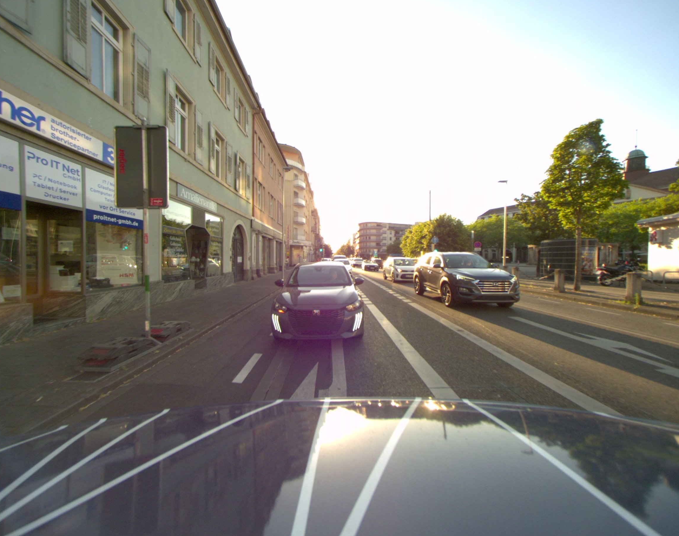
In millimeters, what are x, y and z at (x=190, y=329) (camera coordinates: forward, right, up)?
(5686, -3243, -1333)

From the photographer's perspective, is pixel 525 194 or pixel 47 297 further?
pixel 525 194

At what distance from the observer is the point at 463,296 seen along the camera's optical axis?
7.48 metres

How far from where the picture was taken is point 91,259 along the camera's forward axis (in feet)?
21.2

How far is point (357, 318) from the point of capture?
4876mm

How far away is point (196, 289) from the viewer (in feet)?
34.4

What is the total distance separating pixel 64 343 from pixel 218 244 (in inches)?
304

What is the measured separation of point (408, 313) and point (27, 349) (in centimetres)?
803

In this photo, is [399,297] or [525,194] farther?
[525,194]

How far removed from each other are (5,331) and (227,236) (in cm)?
923

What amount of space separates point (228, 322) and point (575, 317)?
9.50m

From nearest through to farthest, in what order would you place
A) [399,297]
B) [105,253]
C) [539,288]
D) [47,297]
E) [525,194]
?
1. [47,297]
2. [105,253]
3. [399,297]
4. [539,288]
5. [525,194]

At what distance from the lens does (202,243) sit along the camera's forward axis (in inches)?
428

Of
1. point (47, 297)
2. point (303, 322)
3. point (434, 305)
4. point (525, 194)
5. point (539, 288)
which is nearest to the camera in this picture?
point (303, 322)

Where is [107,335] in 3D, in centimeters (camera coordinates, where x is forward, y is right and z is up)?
(511, -459, -132)

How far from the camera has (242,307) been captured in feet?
26.6

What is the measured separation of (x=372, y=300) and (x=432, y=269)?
8.50 ft

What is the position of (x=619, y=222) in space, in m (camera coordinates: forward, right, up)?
(54.60, 54.35, 8.82)

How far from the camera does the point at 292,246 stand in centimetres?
4534

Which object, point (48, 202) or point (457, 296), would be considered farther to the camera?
point (457, 296)

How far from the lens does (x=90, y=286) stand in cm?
583

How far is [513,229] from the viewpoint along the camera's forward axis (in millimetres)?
72654

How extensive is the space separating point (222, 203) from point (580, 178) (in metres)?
15.3
